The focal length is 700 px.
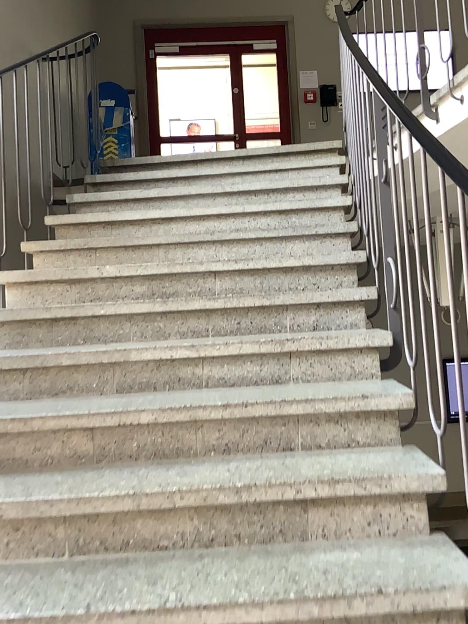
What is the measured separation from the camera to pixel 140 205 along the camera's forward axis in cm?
381

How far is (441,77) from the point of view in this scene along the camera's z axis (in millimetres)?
3411

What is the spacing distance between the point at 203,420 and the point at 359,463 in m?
0.49

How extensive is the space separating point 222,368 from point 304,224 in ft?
4.02

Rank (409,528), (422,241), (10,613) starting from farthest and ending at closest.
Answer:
(422,241) > (409,528) > (10,613)

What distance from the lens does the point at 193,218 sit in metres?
3.57

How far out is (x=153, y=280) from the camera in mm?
2983

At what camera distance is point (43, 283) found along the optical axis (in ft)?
10.1

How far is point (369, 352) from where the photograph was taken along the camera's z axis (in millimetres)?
2391

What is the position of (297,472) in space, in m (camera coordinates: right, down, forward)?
(0.17, 0.42, 1.86)

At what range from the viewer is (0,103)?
11.8 feet

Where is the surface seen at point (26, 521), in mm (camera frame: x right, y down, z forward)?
(-529, 535, 1836)

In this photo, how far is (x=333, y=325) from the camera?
2557 mm

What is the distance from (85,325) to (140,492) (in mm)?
1088

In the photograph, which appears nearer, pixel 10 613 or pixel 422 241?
pixel 10 613

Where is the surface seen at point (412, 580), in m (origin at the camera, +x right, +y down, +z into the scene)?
(0.38, 0.58, 1.52)

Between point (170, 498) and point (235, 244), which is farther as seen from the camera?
point (235, 244)

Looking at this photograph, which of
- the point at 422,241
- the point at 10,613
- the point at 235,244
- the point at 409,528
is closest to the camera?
the point at 10,613

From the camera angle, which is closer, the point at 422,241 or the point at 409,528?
the point at 409,528

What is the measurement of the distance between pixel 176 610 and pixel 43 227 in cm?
247

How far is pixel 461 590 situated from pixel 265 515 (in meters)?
0.52

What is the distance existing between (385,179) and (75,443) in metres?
1.40

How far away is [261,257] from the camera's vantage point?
10.1ft
